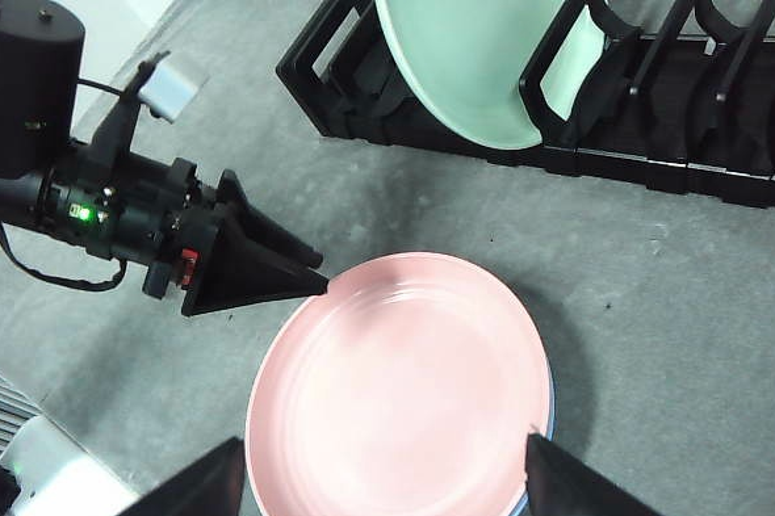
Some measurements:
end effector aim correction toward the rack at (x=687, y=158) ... 0.179 m to the right, 0.031 m up
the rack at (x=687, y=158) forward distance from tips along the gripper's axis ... 0.254 m
